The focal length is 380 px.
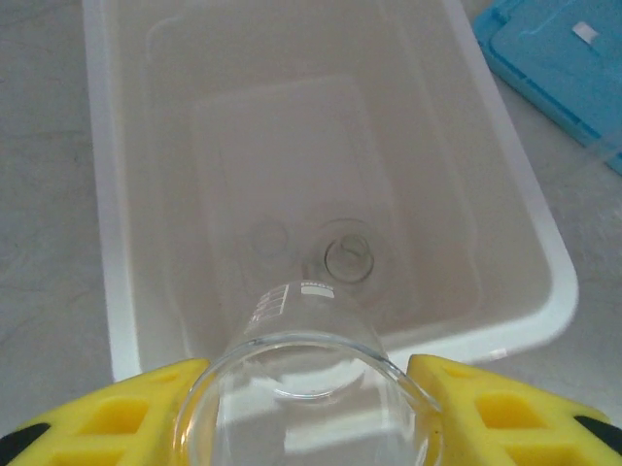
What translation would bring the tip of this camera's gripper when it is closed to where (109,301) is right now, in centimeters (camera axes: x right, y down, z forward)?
(-9.8, -0.2, 9.5)

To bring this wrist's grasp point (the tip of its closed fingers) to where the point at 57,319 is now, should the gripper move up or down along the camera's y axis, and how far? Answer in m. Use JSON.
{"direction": "down", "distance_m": 0.044}

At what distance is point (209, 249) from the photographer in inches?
14.36

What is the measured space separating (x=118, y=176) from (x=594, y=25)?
1.797 ft

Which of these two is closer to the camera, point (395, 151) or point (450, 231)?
point (450, 231)

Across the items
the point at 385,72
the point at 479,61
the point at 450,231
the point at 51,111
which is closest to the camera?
the point at 479,61

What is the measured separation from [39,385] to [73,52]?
0.36 metres

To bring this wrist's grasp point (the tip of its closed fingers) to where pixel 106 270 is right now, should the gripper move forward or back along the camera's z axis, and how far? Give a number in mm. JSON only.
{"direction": "forward", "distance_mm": 99}

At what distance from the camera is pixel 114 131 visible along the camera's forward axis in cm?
21.5

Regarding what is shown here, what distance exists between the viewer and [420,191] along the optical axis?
1.068 ft

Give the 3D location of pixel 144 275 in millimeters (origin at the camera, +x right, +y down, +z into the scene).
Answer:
(-88, 22, 208)

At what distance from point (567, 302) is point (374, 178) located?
23.1cm

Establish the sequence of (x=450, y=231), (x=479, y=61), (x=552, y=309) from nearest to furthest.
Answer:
(x=552, y=309), (x=479, y=61), (x=450, y=231)

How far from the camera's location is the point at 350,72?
419 mm

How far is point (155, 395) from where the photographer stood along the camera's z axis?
0.07m

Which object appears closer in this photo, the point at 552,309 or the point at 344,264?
the point at 552,309

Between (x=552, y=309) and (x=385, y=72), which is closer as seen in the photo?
(x=552, y=309)

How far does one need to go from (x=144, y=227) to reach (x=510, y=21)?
0.48 meters

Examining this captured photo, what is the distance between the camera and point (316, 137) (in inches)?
15.91

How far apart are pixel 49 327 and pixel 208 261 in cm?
15.8

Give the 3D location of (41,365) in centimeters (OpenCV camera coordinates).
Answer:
(-23.8, 11.8, 33.9)

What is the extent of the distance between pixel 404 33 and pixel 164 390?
310mm

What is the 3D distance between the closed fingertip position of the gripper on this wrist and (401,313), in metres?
0.28

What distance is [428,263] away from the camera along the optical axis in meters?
0.35

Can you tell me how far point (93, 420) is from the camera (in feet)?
0.22

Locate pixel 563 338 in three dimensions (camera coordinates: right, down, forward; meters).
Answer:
(0.240, 0.097, 0.352)

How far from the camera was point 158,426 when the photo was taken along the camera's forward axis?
6.1 cm
